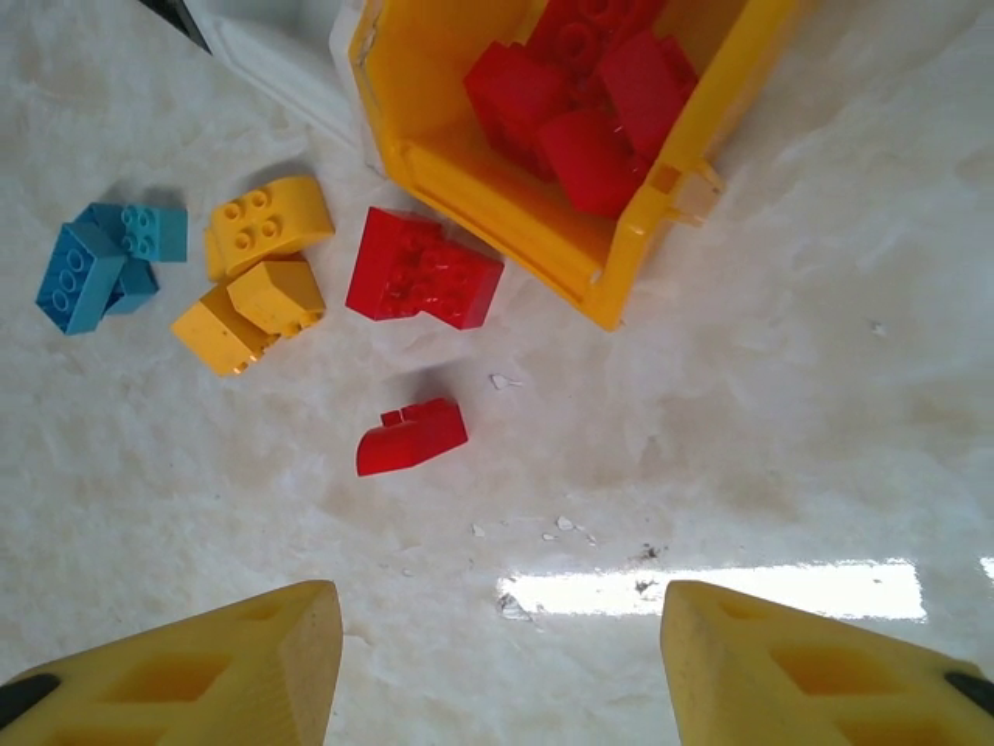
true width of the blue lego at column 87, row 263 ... 4 centimetres.
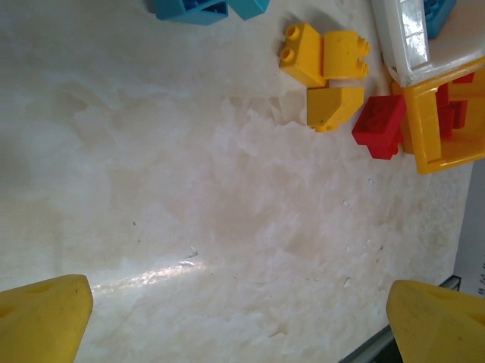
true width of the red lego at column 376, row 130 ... 4 centimetres.
